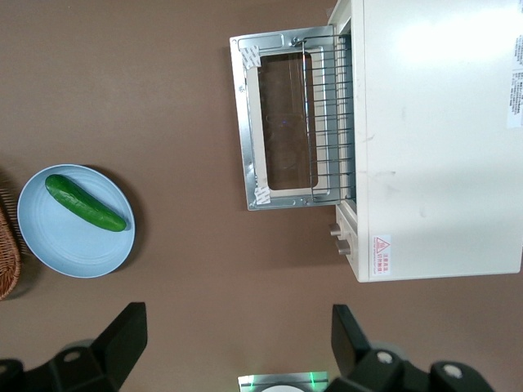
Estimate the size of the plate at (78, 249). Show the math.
Actual span ≈ 22.5 cm
Edges: (32, 177), (119, 264)
Apparent span = √((119 - 32)² + (264 - 177)²) = 123 px
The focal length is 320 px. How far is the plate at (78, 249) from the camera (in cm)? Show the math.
Distance = focal length × actual span / apparent span = 320 × 22.5 / 123 = 58.5 cm
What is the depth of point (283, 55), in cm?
53.0
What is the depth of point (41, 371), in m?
0.095
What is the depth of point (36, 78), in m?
0.552
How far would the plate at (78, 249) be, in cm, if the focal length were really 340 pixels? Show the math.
Distance = focal length × actual span / apparent span = 340 × 22.5 / 123 = 62.2 cm
